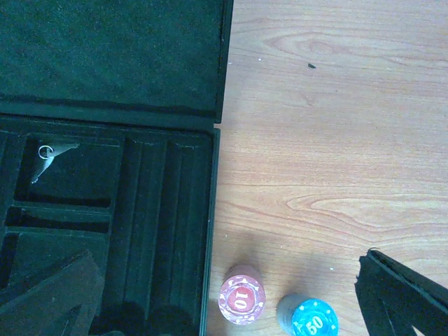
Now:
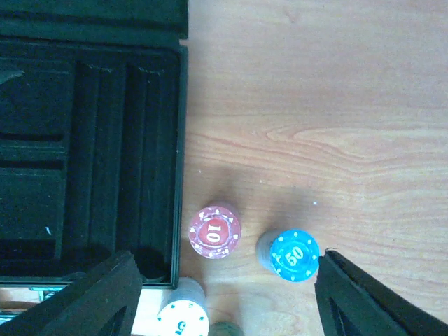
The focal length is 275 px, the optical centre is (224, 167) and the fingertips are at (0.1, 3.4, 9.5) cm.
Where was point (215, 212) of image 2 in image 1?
[243, 281]
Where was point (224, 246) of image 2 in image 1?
[250, 313]
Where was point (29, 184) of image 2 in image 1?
[75, 244]
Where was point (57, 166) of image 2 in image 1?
[102, 230]
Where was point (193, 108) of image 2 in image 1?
[222, 178]
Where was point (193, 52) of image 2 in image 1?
[223, 130]
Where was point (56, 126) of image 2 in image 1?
[103, 193]
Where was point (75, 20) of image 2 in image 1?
[127, 107]
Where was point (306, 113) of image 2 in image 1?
[323, 184]
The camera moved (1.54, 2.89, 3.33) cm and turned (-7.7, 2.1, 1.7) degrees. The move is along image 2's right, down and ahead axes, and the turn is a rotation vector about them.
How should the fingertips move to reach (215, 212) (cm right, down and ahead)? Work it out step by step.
In image 1: (243, 281)
Lens distortion: small
Corrected for the turn = (243, 281) rotated by (7.7, -2.1, -1.7) degrees = (235, 239)
Shift in y = 239 - 212 = 27 px
Pixels from centre = 239 - 167 = 72 px
Depth = (focal length × move down - pixels from centre × move ahead) / shift = (275 × 2.89 - 72 × 3.33) / 27 = (794.75 - 239.76) / 27 = 554.99 / 27 = 20.6 cm
Right of the camera = (x - centre x) × depth / focal length = (215 - 224) × 20.6 / 275 = -0.7 cm
Down from the camera = (y - centre y) × depth / focal length = (212 - 167) × 20.6 / 275 = 3.4 cm
Offset = (right, down, depth) - fingertips = (-0.7, 3.4, 20.6) - (0.1, 3.4, 9.5) = (-0.8, 0.0, 11.1) cm
Would the fingertips close on that exact spot? no
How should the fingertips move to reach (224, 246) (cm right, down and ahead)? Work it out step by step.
In image 1: (250, 313)
Lens distortion: small
Corrected for the turn = (250, 313) rotated by (7.7, -2.1, -1.7) degrees = (242, 268)
Shift in y = 268 - 246 = 22 px
Pixels from centre = 268 - 167 = 101 px
Depth = (focal length × move down - pixels from centre × move ahead) / shift = (275 × 2.89 - 101 × 3.33) / 22 = (794.75 - 336.33) / 22 = 458.42 / 22 = 20.8 cm
Right of the camera = (x - centre x) × depth / focal length = (224 - 224) × 20.8 / 275 = 0.0 cm
Down from the camera = (y - centre y) × depth / focal length = (246 - 167) × 20.8 / 275 = 6.0 cm
Offset = (right, down, depth) - fingertips = (0.0, 6.0, 20.8) - (0.1, 3.4, 9.5) = (-0.1, 2.6, 11.3) cm
Would the fingertips close on that exact spot? no
